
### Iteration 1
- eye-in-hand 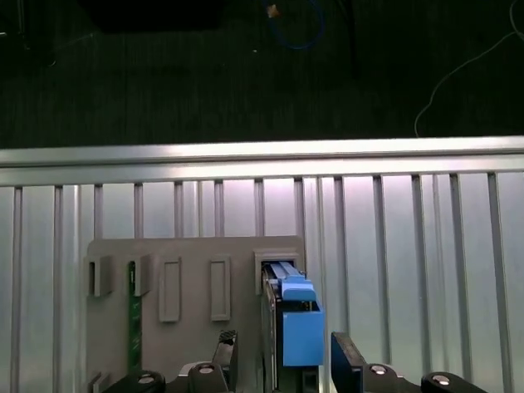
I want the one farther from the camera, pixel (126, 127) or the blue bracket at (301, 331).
pixel (126, 127)

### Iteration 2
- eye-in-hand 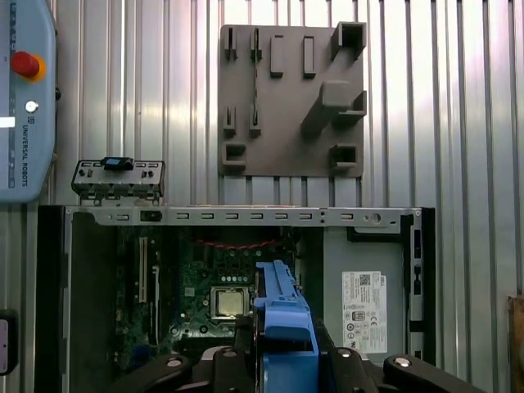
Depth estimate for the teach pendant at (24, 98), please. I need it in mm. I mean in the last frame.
415
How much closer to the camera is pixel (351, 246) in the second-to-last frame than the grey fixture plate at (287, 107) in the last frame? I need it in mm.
133
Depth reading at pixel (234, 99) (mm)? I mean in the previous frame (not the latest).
1157
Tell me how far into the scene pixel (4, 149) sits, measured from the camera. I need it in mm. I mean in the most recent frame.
417
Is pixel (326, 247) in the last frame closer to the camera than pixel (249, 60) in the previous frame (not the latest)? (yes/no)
yes
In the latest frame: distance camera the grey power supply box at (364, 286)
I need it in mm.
307
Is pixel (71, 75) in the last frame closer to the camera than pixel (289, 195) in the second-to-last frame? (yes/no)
no
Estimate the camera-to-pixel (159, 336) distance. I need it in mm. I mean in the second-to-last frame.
304
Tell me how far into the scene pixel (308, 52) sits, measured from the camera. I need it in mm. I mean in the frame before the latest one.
1181
